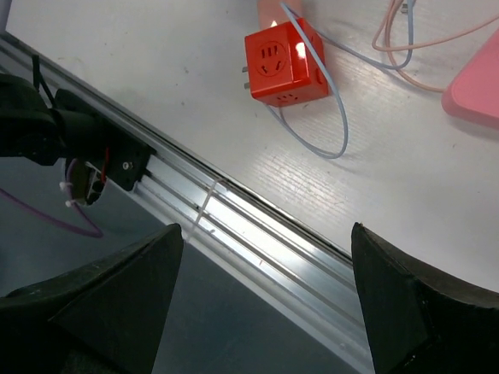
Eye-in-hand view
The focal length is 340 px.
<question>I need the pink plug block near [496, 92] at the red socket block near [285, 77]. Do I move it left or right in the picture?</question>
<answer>left</answer>
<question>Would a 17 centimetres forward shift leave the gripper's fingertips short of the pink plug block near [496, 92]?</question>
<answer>no</answer>
